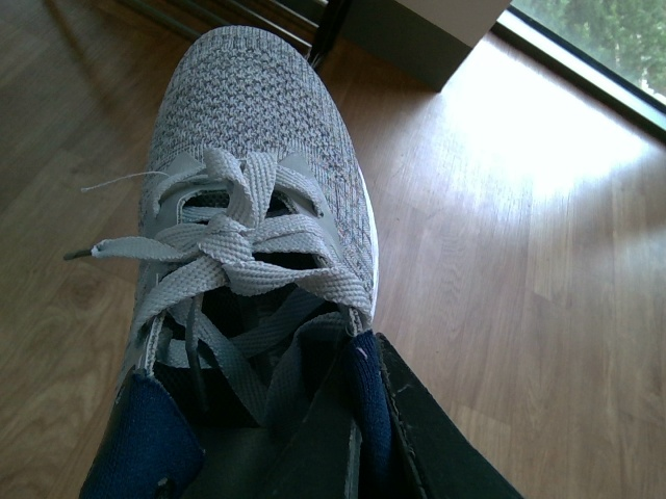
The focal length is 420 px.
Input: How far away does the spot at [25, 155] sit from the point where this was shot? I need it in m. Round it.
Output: about 0.53 metres
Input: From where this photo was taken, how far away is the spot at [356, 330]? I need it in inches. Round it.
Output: about 3 inches
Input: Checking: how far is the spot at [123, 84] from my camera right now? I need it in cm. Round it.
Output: about 63 centimetres
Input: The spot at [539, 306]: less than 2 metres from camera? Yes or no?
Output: yes
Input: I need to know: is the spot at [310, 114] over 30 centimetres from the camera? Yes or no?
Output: no
